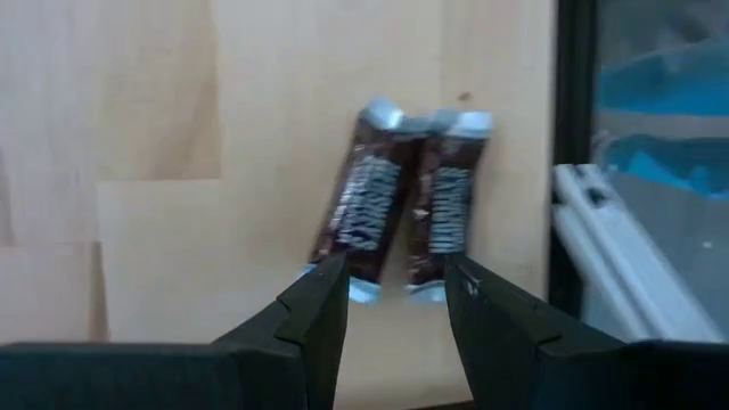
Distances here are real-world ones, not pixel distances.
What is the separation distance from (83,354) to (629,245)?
173 millimetres

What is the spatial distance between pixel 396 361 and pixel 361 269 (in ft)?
0.18

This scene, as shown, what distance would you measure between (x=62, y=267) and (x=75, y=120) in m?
0.05

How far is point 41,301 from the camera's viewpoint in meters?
0.14

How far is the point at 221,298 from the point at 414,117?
0.11 metres

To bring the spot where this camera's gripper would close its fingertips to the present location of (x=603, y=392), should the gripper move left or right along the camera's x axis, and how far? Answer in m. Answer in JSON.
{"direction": "right", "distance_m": 0.020}

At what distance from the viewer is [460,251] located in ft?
0.49

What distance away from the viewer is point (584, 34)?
0.16 m

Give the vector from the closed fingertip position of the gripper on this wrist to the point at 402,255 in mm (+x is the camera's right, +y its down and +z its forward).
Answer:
(5, 1, 49)

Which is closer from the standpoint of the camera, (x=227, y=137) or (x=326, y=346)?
(x=326, y=346)

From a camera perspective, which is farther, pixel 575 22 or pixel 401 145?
pixel 575 22

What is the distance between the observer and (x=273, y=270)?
0.15 metres

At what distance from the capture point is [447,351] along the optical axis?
6.66 inches

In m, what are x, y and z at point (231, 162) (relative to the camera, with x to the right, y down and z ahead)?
(-0.052, -0.018, 0.142)

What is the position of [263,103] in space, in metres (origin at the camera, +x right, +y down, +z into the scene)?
(-0.040, -0.040, 0.141)

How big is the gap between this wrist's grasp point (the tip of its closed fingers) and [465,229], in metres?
0.05

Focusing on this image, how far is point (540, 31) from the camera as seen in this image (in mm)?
159

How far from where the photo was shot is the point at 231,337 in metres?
0.06

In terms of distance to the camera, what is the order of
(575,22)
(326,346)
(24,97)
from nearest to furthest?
1. (326,346)
2. (24,97)
3. (575,22)

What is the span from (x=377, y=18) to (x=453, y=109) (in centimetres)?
4.8

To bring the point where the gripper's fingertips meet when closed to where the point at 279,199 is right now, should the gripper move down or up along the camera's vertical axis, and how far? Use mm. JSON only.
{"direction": "up", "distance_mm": 22}

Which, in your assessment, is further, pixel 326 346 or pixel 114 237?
pixel 114 237

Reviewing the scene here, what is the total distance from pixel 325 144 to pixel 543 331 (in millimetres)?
108

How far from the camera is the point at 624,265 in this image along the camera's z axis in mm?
142

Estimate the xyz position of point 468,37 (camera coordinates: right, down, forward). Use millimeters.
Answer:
(43, -72, 153)

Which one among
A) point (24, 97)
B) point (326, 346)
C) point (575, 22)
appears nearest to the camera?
point (326, 346)

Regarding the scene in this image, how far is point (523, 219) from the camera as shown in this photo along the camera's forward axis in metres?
0.17
